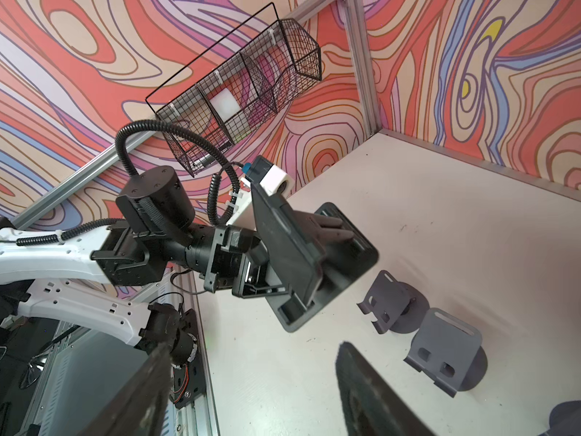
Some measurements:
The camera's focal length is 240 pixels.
Length of the straight line joining the plate near column 281, row 241 and pixel column 404, row 197? Report lengths in cm.
~52.5 cm
Looking at this photo, what's the depth of the plate near column 281, row 241? Report lengths in cm.
~16.3 cm
Which is at less depth: pixel column 37, row 30 or pixel column 381, row 178?
pixel column 37, row 30
Based on this photo, what's the distance between pixel column 268, row 77 and pixel column 447, row 263? Report lengths in cm.
~54.9 cm
From the camera, how far is pixel column 447, row 263? Report lengths in cm.
~48.3 cm
